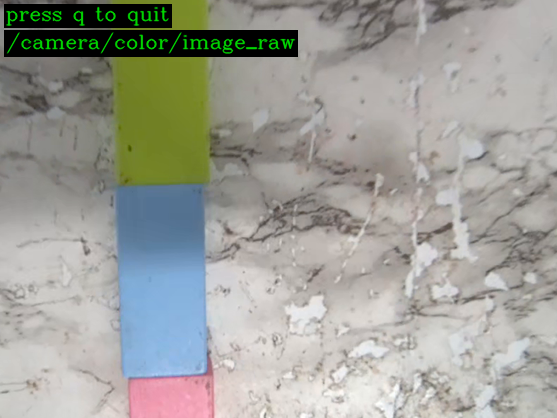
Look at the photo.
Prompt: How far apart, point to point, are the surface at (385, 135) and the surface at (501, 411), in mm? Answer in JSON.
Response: {"answer_mm": 112}

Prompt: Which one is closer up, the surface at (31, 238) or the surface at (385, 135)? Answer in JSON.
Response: {"answer": "surface at (31, 238)"}

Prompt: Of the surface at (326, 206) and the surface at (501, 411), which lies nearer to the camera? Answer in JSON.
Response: {"answer": "surface at (326, 206)"}

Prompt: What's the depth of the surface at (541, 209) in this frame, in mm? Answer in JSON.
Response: {"answer_mm": 194}

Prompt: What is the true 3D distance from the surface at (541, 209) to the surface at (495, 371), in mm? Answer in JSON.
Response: {"answer_mm": 60}

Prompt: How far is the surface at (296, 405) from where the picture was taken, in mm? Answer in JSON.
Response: {"answer_mm": 184}

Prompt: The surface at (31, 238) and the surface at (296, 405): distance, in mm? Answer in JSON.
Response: {"answer_mm": 113}

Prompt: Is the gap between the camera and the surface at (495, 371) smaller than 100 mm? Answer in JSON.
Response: {"answer": false}

